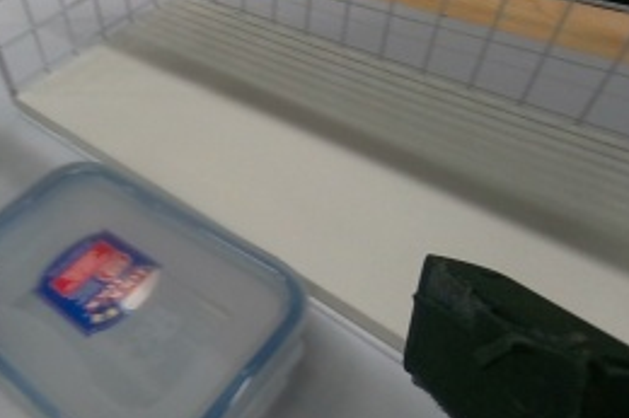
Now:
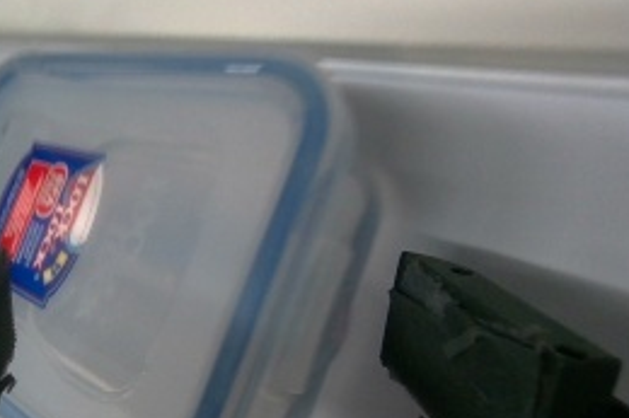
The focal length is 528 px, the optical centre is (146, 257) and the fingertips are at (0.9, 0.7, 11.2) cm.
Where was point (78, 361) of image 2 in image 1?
[105, 381]
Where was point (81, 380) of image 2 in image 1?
[102, 394]
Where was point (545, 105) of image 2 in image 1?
[373, 357]
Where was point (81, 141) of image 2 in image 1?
[144, 248]
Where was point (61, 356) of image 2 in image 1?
[93, 373]
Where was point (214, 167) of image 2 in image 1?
[234, 307]
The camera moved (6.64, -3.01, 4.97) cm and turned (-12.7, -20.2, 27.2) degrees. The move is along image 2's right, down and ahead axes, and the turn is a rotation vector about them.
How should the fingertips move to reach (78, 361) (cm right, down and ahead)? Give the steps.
Match in image 1: (105, 381)
Lens distortion: small
Without the rotation = (105, 381) rotated by (12.7, 20.2, -27.2) degrees = (323, 228)
Disparity in x = 323 - 78 = 245 px
Pixels from centre = 323 - 146 = 177 px
Depth = (focal length * move right - pixels from centre * move ahead) / disparity = (528 * 6.64 - 177 * 4.97) / 245 = (3505.92 - 879.69) / 245 = 2626.23 / 245 = 10.7 cm
Right of the camera = (x - centre x) * depth / focal length = (78 - 146) * 10.7 / 528 = -1.4 cm
Down from the camera = (y - centre y) * depth / focal length = (361 - 257) * 10.7 / 528 = 2.1 cm
From the fingertips = (right, down, depth) - fingertips = (-1.4, 2.1, 10.7) - (0.9, 0.7, 11.2) = (-2.3, 1.4, -0.5) cm
Between the fingers? maybe
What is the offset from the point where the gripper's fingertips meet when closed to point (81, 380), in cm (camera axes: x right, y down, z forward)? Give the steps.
Match in image 1: (102, 394)
Lens distortion: small
Without the rotation = (102, 394) rotated by (12.7, 20.2, -27.2) degrees = (326, 241)
Disparity in x = 326 - 81 = 245 px
Pixels from centre = 326 - 146 = 180 px
Depth = (focal length * move right - pixels from centre * move ahead) / disparity = (528 * 6.64 - 180 * 4.97) / 245 = (3505.92 - 894.6) / 245 = 2611.32 / 245 = 10.7 cm
Right of the camera = (x - centre x) * depth / focal length = (81 - 146) * 10.7 / 528 = -1.3 cm
Down from the camera = (y - centre y) * depth / focal length = (380 - 257) * 10.7 / 528 = 2.5 cm
From the fingertips = (right, down, depth) - fingertips = (-1.3, 2.5, 10.7) - (0.9, 0.7, 11.2) = (-2.2, 1.8, -0.5) cm
Between the fingers? maybe
